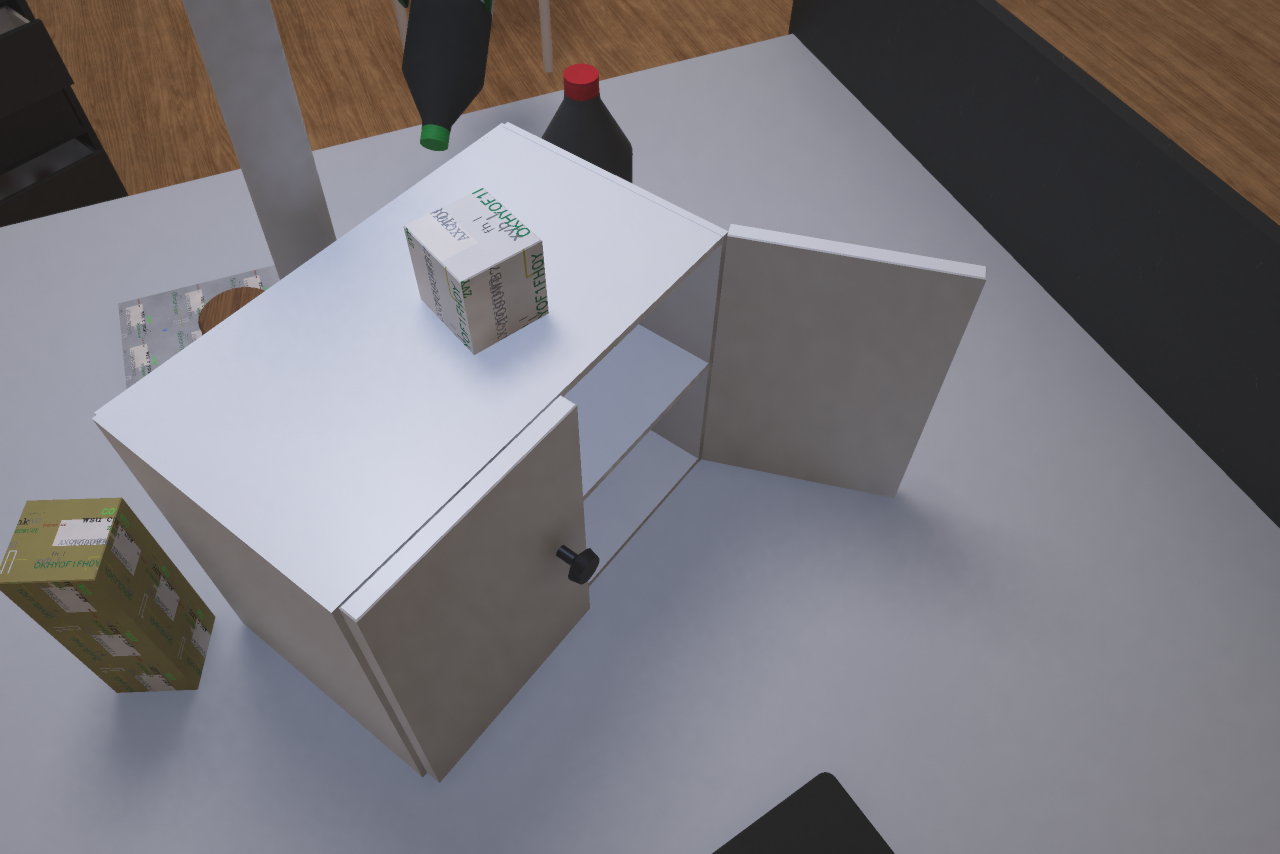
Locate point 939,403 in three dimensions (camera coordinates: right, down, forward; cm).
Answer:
(31.2, -2.4, 98.4)

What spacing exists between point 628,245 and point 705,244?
2.23 inches

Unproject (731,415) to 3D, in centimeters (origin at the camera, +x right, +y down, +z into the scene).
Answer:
(8.4, -1.1, 86.8)

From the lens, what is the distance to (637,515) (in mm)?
888

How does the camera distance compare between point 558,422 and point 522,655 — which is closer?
point 558,422

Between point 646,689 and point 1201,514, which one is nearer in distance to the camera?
point 646,689

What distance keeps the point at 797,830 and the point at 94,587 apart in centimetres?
53.3

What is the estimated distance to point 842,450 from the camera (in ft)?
2.854

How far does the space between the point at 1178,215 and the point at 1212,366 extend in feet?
0.488

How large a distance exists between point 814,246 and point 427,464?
0.324 meters

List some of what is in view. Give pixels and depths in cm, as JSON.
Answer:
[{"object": "bottle", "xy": [445, 62], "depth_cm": 98.5}]

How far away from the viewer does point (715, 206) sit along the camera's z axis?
1166 millimetres

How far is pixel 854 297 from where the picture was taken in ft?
2.362

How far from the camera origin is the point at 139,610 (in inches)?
27.29

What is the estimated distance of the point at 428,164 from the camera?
1.207m

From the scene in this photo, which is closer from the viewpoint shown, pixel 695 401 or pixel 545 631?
pixel 545 631

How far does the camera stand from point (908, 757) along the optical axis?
763 millimetres

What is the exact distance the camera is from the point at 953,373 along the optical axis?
1009 millimetres
